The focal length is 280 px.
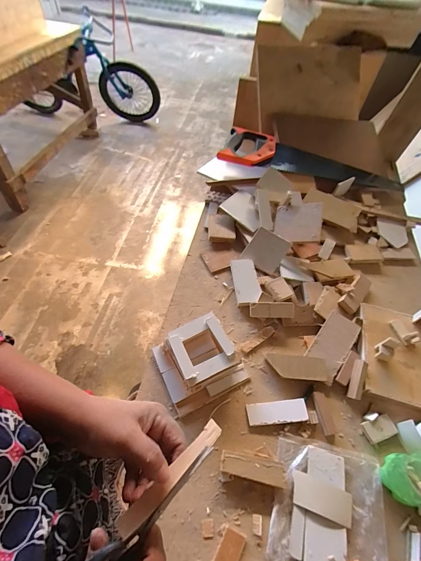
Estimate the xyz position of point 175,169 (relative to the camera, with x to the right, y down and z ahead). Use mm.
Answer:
(-294, -927, 2316)

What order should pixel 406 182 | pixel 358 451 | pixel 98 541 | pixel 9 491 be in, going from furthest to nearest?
1. pixel 406 182
2. pixel 358 451
3. pixel 98 541
4. pixel 9 491

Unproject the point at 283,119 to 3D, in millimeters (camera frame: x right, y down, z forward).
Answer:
(198, -438, 752)

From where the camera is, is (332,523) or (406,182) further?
(406,182)

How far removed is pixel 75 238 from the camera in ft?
6.06

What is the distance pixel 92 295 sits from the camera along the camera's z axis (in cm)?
154.6

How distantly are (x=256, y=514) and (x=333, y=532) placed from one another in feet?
0.32

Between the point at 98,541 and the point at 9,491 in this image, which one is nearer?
the point at 9,491

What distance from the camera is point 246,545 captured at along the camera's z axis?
1.144 ft

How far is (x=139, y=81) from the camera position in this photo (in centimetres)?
233.5

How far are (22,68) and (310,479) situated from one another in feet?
7.58

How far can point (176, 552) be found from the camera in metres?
0.34

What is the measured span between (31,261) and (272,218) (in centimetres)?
161.4

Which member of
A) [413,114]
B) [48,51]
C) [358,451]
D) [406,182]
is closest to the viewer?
[358,451]

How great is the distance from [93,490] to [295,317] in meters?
0.40

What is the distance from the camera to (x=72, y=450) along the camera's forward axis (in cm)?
30.7

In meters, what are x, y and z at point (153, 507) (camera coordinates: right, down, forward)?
(-0.053, 0.211, 0.258)

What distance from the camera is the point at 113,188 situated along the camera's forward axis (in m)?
2.14

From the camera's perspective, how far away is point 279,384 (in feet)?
1.53

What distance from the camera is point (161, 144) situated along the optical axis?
2.50 meters

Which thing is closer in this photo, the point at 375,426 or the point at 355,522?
the point at 355,522

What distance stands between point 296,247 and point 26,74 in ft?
6.55

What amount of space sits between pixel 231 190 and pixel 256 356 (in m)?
0.43
